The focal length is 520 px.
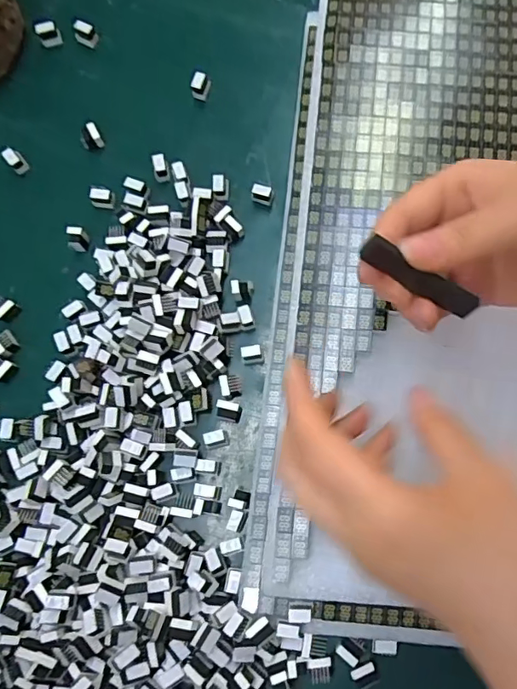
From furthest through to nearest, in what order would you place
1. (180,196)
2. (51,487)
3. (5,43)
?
(5,43) > (180,196) > (51,487)

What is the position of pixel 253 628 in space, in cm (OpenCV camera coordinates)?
(0.0, 14.6, 25.2)

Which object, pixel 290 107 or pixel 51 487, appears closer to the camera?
pixel 51 487

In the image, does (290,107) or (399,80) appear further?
(290,107)

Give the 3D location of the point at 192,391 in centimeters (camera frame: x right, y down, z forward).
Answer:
(-3.4, 3.1, 30.9)

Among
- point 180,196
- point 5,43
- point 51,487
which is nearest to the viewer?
point 51,487

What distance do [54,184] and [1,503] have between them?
0.201 metres

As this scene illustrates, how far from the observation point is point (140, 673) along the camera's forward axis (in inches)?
9.88

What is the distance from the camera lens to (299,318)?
0.287 meters

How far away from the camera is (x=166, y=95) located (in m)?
0.380

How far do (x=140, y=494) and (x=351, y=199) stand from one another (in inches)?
8.05

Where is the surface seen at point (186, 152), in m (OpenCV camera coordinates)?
(-0.040, -0.118, 0.358)

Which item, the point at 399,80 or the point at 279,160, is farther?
the point at 279,160

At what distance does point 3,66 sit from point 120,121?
8.5 centimetres

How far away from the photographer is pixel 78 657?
259 millimetres

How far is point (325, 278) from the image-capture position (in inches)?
11.51

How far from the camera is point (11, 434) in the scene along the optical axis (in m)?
0.313

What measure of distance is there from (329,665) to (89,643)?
12.2 centimetres

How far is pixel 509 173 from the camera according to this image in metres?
0.222

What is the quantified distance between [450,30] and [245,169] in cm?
15.4

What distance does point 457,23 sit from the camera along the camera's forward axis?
1.079 ft

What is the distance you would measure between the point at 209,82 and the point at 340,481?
0.990 feet

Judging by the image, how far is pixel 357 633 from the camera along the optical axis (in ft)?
0.824
